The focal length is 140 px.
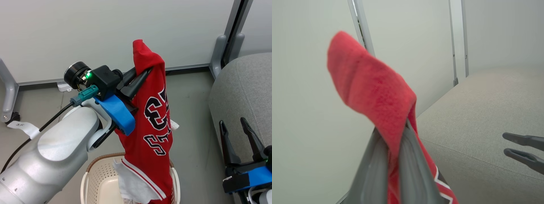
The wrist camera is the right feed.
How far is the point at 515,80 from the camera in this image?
85.5 centimetres

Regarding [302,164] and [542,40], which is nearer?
[302,164]

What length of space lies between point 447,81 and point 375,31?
953 millimetres

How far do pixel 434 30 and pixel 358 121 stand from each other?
95.5 centimetres

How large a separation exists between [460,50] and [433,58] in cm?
32.2

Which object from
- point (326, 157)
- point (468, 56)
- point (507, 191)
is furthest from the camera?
point (468, 56)

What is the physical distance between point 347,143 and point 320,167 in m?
0.145

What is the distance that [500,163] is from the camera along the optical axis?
0.402 m

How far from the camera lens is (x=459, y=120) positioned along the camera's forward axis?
58.4 cm

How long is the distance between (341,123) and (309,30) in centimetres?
41.1

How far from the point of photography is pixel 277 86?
42.6cm

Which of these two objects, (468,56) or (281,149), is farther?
(468,56)

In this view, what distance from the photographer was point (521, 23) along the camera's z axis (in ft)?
3.193

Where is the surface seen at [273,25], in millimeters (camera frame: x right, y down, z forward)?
(-443, -255, 396)

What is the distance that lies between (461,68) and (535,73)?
0.564 meters

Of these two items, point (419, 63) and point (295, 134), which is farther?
point (419, 63)

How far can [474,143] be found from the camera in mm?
468

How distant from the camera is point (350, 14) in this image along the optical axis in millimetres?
598

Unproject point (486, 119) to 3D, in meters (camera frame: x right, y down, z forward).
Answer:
(0.302, 0.068, 0.553)

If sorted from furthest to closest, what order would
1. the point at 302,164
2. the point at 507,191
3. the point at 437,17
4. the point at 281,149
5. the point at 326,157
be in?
the point at 437,17 > the point at 326,157 > the point at 302,164 > the point at 281,149 > the point at 507,191

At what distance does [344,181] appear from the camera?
2.216 ft

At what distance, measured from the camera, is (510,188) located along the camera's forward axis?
14.76 inches

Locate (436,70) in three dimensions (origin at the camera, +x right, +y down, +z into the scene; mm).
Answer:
(261, -283, 1274)
